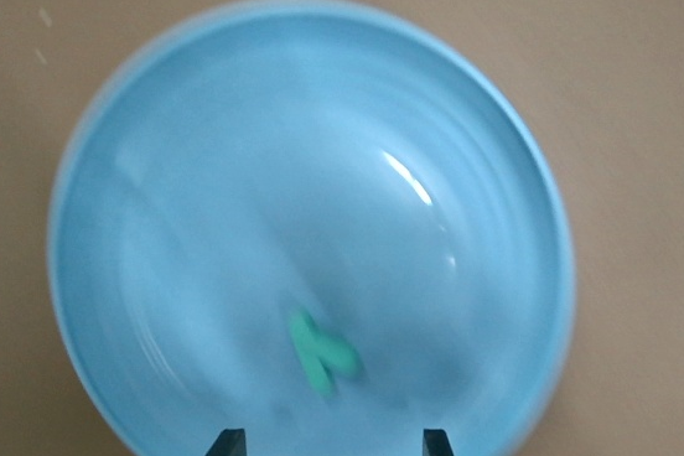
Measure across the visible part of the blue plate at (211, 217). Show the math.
Real size ~ 19.5 cm
Opposite edges: (87, 390), (531, 139)
Size in the image = sqrt((531 - 87)**2 + (390 - 139)**2) = 510 px
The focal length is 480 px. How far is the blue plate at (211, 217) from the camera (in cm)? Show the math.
Distance = focal length * real size / size in the image = 480 * 19.5 / 510 = 18.4 cm
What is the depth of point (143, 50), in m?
0.195
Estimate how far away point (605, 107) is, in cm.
17.7
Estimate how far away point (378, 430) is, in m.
0.198
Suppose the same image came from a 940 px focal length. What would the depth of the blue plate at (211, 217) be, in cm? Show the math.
Distance = focal length * real size / size in the image = 940 * 19.5 / 510 = 35.9 cm
